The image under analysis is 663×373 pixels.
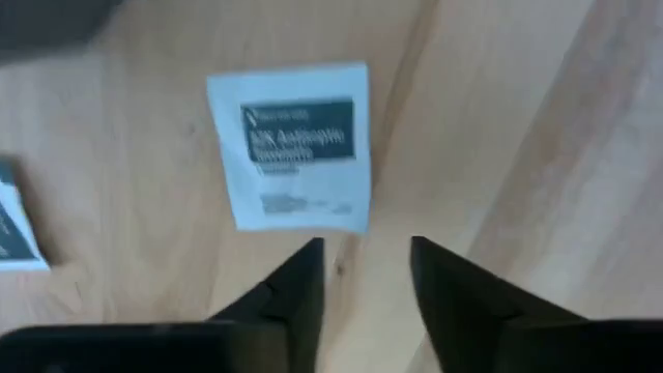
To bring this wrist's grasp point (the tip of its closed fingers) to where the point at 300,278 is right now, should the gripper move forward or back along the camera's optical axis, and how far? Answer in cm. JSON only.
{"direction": "back", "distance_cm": 3.4}

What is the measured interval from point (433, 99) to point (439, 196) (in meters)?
0.034

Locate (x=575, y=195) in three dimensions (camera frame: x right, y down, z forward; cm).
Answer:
(8.4, 0.2, 11.5)

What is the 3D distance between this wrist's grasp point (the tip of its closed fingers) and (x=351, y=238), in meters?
0.017

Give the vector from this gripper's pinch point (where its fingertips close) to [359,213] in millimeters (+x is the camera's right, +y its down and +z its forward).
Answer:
(-1, -10, 12)

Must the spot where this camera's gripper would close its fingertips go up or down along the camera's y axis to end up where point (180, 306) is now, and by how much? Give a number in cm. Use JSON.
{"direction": "down", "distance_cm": 3.1}

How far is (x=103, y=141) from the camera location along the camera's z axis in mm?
117

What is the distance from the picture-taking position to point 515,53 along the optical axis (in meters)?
0.099

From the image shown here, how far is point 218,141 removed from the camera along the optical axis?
11.4 cm

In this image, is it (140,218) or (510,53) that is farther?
(140,218)

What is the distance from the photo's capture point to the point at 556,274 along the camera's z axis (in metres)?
0.128

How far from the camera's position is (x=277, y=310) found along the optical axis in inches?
2.44

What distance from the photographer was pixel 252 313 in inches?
2.39

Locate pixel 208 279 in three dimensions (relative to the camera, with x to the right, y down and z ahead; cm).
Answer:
(-5.2, 3.7, 13.7)

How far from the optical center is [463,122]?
0.108 meters

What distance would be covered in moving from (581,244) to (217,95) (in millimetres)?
139

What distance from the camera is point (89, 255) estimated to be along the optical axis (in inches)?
5.35

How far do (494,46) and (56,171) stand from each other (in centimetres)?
15.6

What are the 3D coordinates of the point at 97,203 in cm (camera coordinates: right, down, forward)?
(-9.0, 0.5, 12.6)

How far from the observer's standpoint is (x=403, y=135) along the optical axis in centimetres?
11.0

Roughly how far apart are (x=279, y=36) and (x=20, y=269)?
14.6 cm

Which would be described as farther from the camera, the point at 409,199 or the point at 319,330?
the point at 409,199

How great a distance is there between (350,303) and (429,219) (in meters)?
0.048

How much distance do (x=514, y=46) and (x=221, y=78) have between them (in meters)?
0.090
